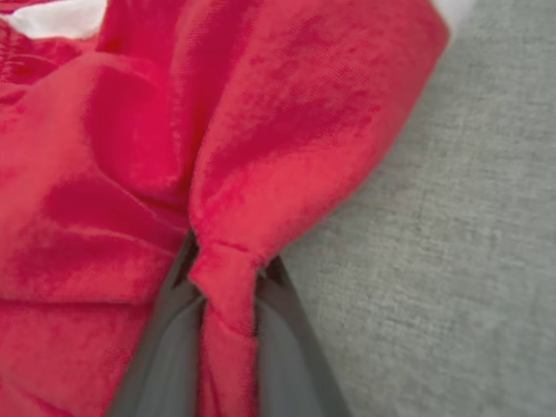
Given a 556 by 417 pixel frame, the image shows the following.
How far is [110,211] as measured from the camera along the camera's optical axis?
9.4 centimetres

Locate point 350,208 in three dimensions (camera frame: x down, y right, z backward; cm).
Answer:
(0.0, 1.9, -11.2)

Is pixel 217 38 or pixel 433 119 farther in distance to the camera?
pixel 433 119

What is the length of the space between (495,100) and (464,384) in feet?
0.261

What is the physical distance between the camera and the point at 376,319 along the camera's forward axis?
9.8 centimetres

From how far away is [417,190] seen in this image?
0.371ft

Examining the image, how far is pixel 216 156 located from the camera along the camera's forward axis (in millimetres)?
92

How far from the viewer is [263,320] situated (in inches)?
2.91

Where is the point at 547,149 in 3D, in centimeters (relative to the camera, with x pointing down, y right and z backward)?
(-1.5, 6.9, -11.4)

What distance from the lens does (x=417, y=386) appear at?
0.090 meters

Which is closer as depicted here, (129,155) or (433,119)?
(129,155)

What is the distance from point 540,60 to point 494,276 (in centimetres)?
7.4

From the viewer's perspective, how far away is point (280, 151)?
9.6 centimetres

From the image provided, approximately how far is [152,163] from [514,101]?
104 mm

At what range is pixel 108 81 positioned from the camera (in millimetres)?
99

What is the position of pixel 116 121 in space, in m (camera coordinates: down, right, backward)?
(-0.023, -0.043, -0.102)

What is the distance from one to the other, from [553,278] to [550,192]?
0.075 feet

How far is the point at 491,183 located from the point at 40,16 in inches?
5.94

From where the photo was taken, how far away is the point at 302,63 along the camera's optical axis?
89mm

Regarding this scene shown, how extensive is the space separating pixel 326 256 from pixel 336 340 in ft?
0.068
